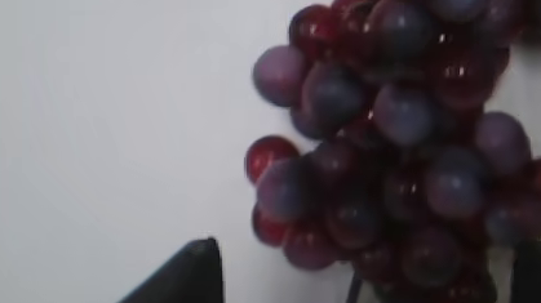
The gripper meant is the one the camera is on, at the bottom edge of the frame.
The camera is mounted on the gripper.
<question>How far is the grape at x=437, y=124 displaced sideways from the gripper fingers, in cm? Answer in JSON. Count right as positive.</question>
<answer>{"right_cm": 2.0}</answer>
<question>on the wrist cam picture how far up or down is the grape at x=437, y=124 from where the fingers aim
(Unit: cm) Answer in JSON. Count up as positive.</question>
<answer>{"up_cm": 1.1}</answer>
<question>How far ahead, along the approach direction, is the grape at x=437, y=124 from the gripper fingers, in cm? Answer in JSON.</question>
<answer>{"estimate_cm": 6.0}</answer>
